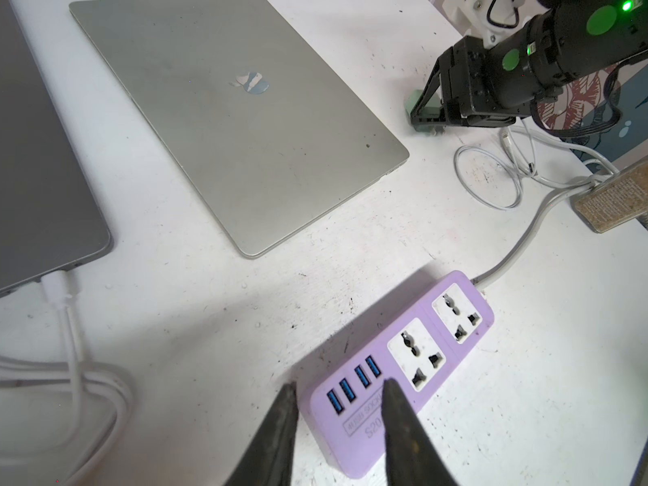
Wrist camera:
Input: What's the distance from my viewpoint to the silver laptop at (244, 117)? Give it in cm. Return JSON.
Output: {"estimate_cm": 25.8}
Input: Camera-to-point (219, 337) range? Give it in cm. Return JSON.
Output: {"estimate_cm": 18.7}
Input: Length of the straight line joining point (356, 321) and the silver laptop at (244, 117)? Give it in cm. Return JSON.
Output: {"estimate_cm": 20.0}
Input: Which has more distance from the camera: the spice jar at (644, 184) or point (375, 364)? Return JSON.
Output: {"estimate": "spice jar at (644, 184)"}
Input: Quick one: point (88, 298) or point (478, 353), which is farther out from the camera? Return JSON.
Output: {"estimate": "point (478, 353)"}
